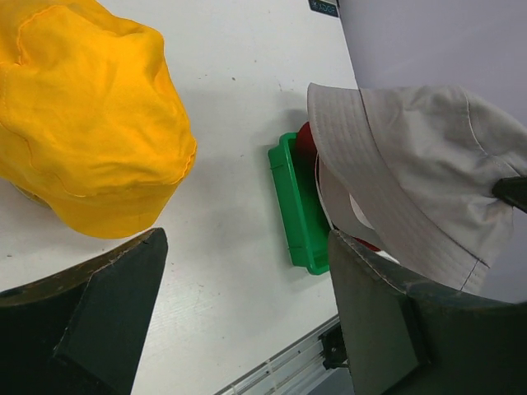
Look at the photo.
> I need the approach-axis distance from the fingertips to the yellow hat near [97, 140].
3.0 inches
> so is the yellow hat near [97, 140] left of the tool tip or what
yes
